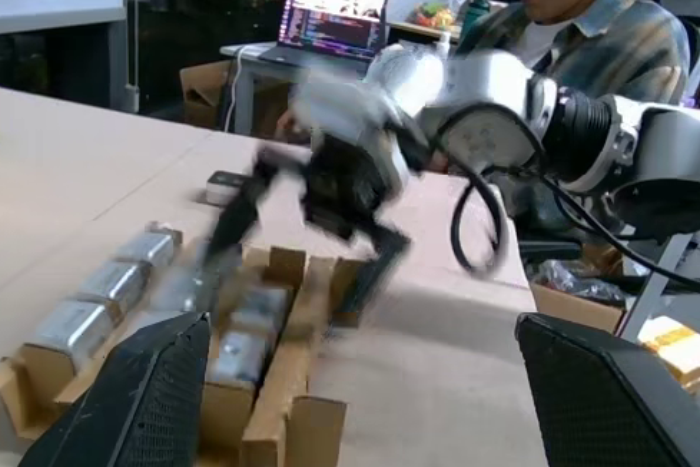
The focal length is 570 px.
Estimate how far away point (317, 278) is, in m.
0.363
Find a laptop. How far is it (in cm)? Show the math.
Location: (331, 19)
Edges: (280, 19), (385, 37)
Size in pixels = √((385 − 280)² + (37 − 19)²) = 107 px
Actual size ≈ 31.4 cm
Distance = focal length × actual size ÷ size in pixels = 570 × 31.4 ÷ 107 = 167.3 cm
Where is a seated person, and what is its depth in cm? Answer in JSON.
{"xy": [570, 19], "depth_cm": 91.8}
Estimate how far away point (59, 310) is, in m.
0.287
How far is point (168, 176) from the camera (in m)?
0.597
